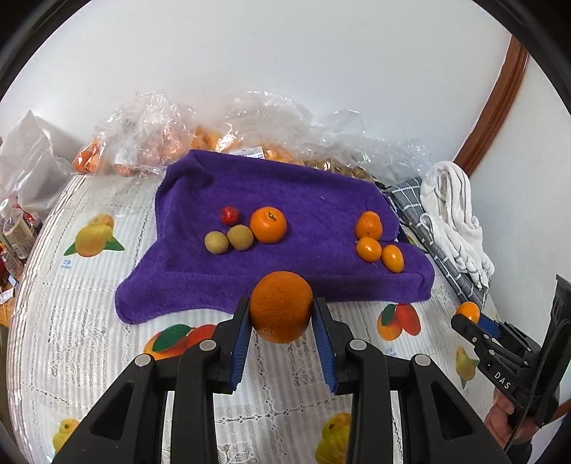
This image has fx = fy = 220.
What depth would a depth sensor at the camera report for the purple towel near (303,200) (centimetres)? 33.3
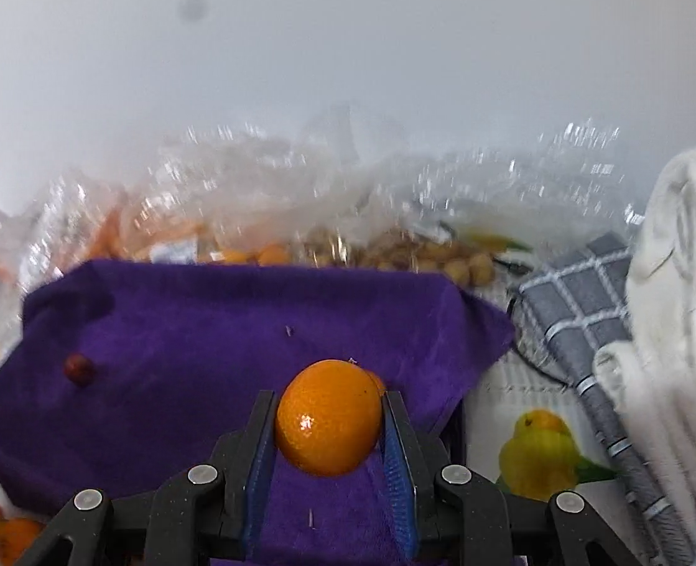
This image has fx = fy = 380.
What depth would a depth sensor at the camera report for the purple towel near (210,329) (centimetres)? 27.6
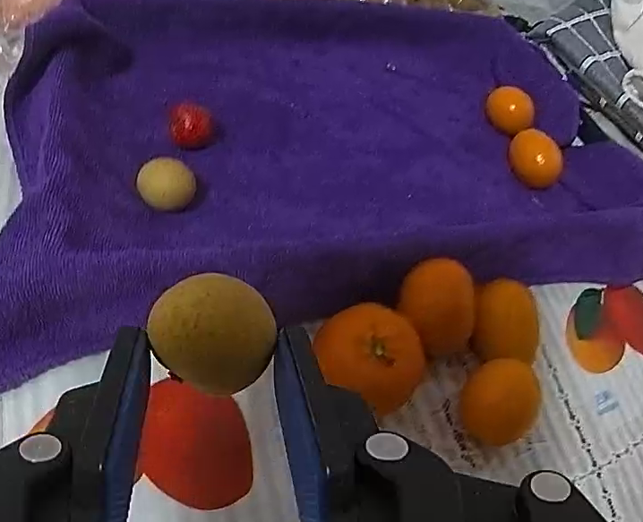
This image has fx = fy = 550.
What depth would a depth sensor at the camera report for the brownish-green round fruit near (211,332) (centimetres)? 11.1
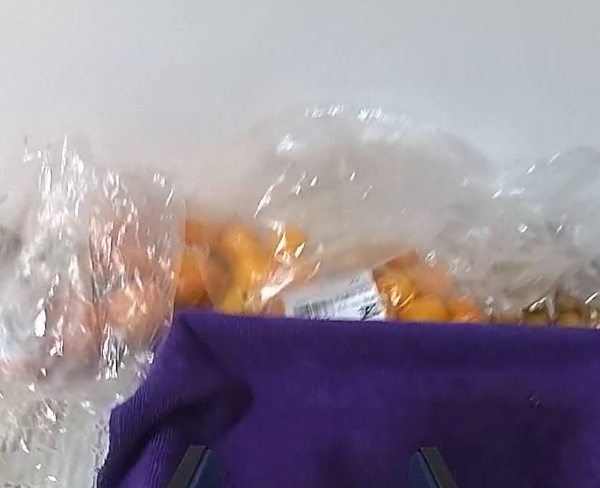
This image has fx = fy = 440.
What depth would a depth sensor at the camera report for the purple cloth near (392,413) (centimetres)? 22.3
